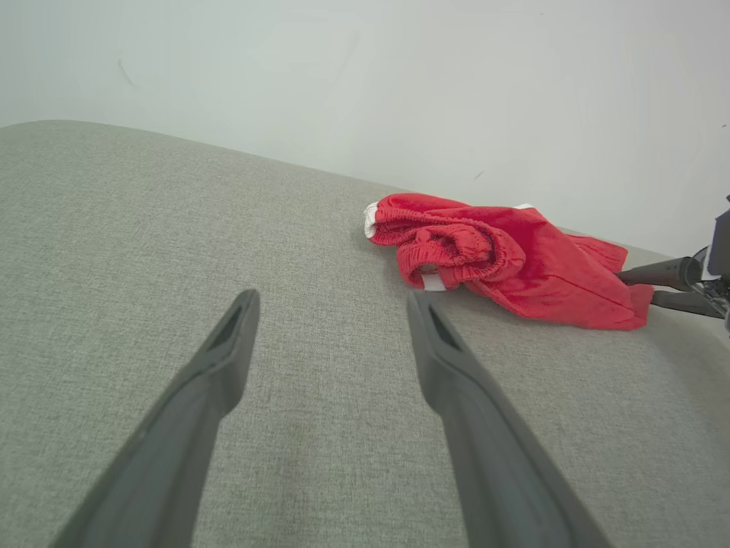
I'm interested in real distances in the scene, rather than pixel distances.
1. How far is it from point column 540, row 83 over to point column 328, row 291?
522 mm
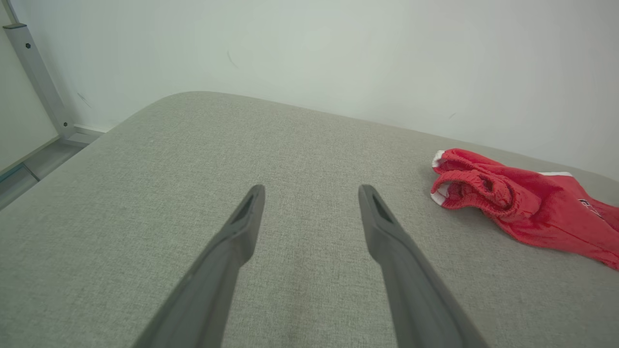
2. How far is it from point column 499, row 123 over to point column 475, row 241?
508 mm
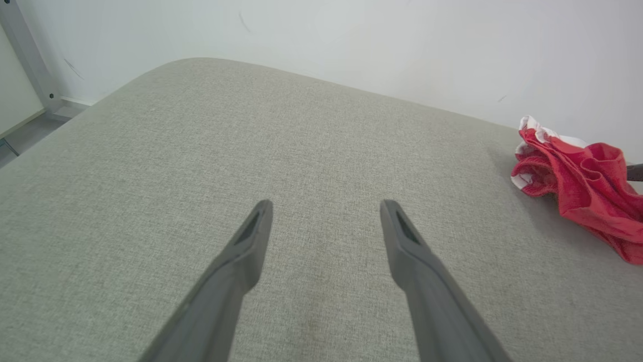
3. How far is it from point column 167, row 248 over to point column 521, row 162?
334 mm
